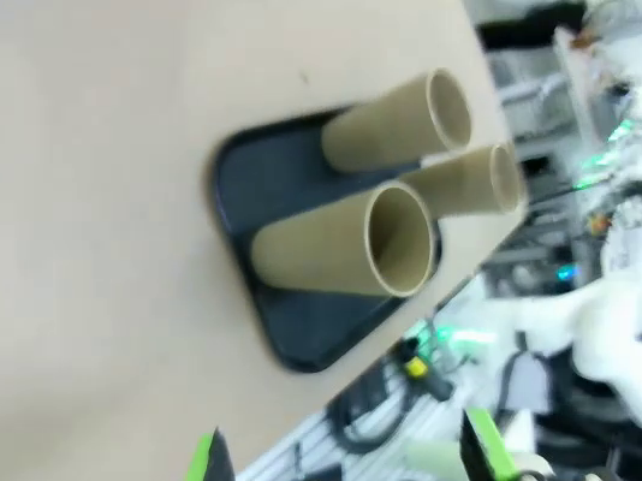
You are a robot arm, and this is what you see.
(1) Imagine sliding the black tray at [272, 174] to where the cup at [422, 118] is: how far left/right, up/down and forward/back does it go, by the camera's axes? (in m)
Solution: 0.144 m right / 0.045 m up / 0.051 m back.
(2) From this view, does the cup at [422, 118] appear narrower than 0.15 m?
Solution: Yes.
